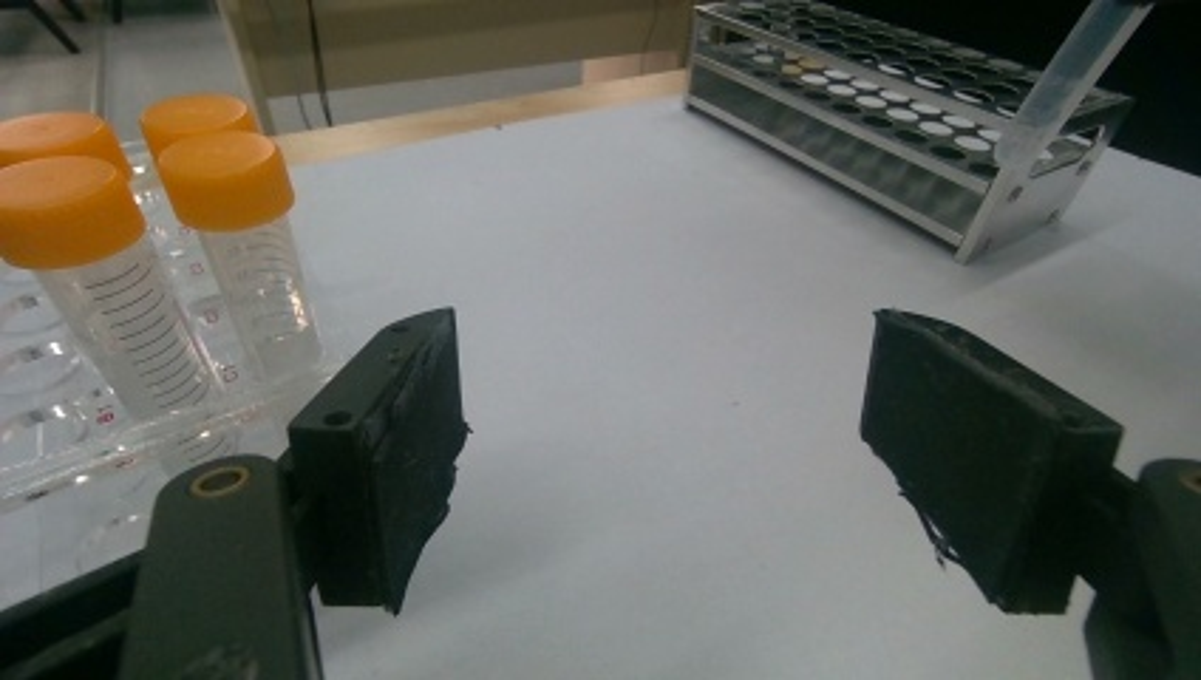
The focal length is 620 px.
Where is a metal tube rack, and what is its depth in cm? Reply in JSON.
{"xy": [837, 63], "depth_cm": 35.4}
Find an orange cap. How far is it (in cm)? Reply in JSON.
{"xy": [72, 219], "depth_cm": 9.9}
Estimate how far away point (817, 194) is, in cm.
37.9
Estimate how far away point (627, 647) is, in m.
0.168
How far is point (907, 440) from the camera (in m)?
0.091
